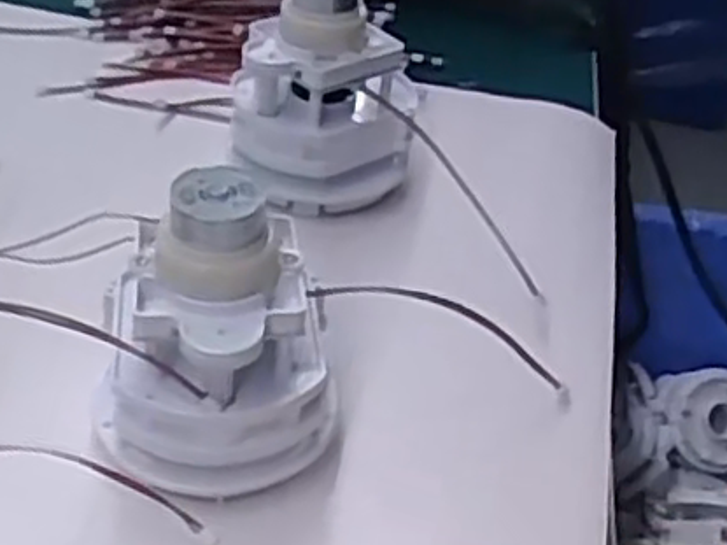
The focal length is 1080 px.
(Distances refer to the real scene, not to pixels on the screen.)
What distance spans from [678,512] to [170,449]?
0.49 m

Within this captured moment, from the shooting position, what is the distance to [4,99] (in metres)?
0.46

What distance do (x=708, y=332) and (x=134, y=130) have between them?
49.4cm

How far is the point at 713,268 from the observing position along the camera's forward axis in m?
0.76

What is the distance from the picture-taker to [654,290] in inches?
30.60

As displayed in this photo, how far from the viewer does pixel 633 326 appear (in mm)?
788

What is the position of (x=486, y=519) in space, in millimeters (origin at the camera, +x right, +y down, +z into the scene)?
(37, 74, 330)

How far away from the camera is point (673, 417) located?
768 millimetres

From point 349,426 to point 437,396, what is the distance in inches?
1.16

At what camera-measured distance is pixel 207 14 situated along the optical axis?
1.666 feet

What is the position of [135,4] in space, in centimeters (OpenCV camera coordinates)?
(-11.0, -12.9, 51.6)

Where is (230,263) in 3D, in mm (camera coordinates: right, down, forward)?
(-33, -2, 266)

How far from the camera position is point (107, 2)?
0.52 meters

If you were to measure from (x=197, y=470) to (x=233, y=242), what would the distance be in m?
0.06

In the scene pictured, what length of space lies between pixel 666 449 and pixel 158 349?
547 mm

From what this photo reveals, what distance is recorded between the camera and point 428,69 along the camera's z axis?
0.50m

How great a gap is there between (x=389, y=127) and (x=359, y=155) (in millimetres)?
15

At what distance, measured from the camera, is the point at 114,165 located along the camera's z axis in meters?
0.45
